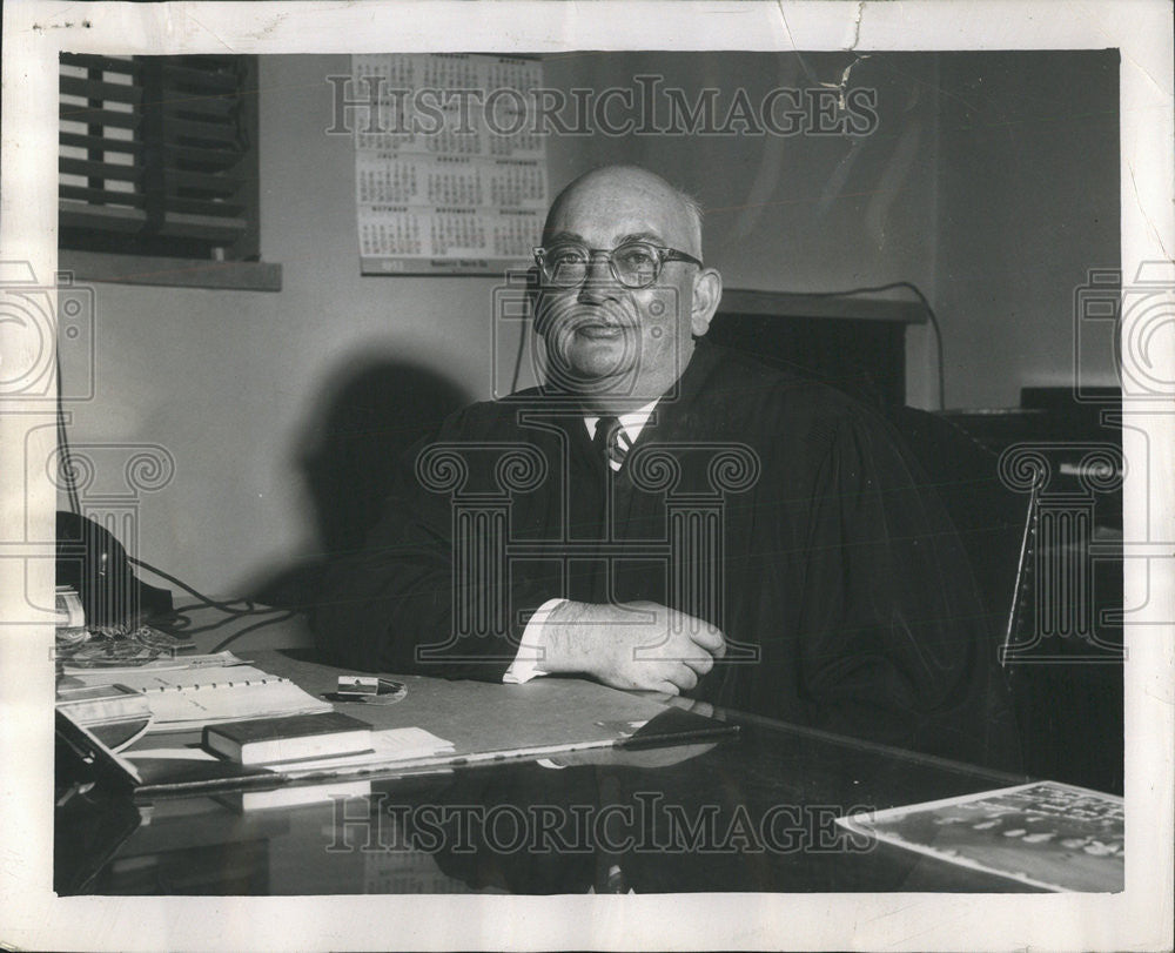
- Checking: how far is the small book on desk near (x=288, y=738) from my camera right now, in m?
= 1.11
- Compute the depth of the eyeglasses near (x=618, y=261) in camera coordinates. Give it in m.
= 1.47
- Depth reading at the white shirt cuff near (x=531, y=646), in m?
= 1.33
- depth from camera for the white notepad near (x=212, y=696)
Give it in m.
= 1.23
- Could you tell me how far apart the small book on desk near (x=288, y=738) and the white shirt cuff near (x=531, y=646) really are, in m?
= 0.28
